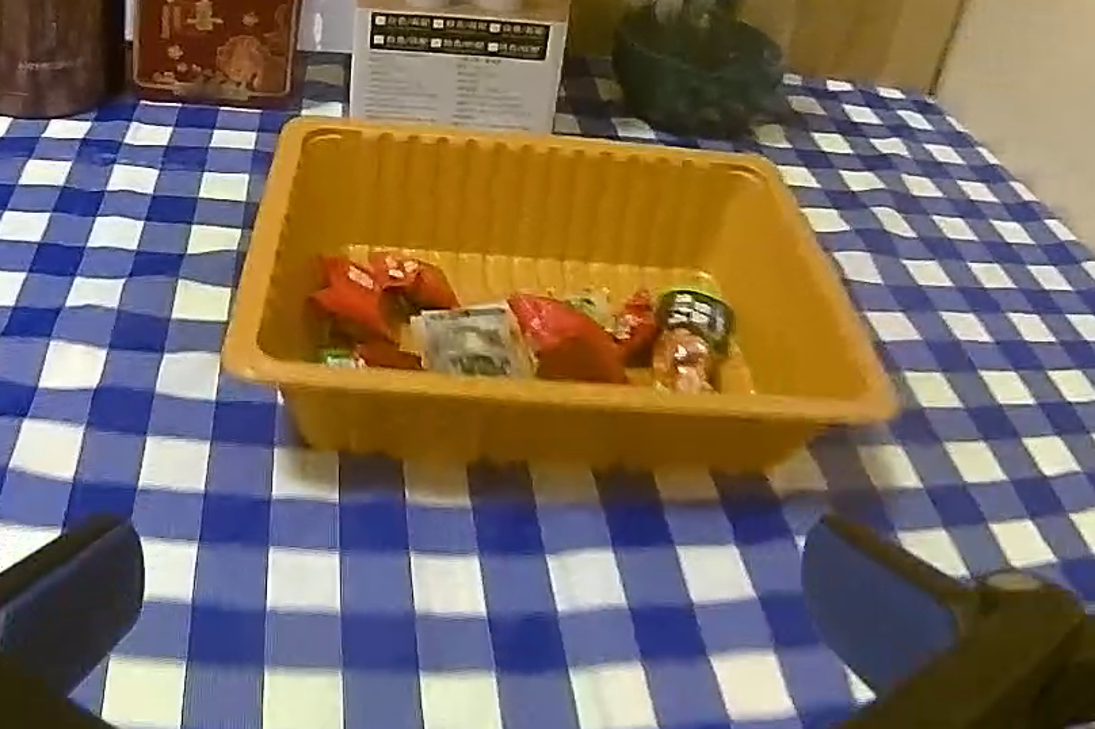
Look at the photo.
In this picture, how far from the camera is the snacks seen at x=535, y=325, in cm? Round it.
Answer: It's about 46 cm away.
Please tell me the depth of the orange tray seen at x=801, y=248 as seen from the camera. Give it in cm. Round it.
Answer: 49 cm or so.
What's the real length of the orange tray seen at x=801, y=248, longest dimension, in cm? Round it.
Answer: About 28 cm.
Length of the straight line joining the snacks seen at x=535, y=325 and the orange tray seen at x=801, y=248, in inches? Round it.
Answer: roughly 6 in
